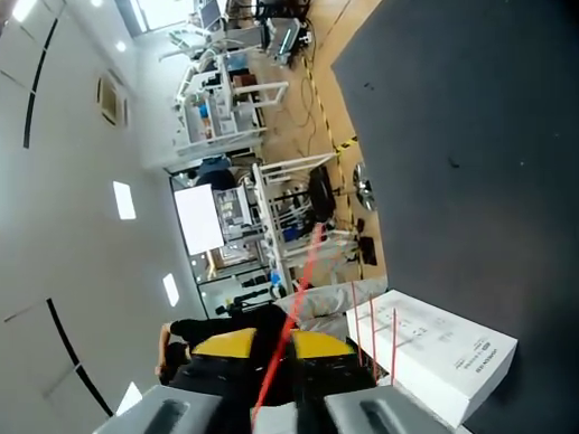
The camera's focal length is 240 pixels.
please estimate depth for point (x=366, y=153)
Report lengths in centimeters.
Close to 40.6cm.
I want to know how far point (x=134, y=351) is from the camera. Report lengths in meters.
Depth: 2.175m.
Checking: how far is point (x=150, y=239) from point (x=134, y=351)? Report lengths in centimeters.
About 221.9cm, straight-line.
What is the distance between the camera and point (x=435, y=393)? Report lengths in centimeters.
It's roughly 16.8cm from the lens.
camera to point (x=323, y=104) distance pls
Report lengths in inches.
I'd estimate 78.5in.
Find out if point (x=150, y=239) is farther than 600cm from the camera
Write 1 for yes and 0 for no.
0
